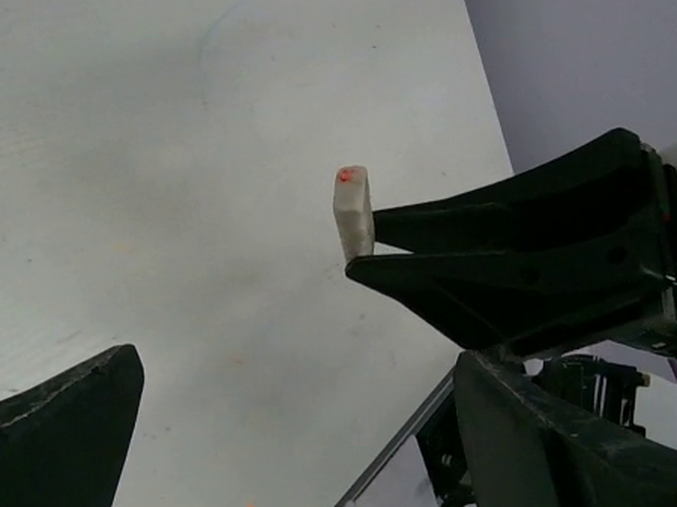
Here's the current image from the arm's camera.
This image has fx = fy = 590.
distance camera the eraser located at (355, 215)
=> 23.8 centimetres
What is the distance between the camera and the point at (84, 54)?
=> 32.1 centimetres
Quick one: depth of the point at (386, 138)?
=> 52.3 centimetres
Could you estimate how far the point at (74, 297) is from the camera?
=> 30.1 centimetres
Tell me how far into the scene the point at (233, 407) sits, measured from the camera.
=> 36.9 centimetres
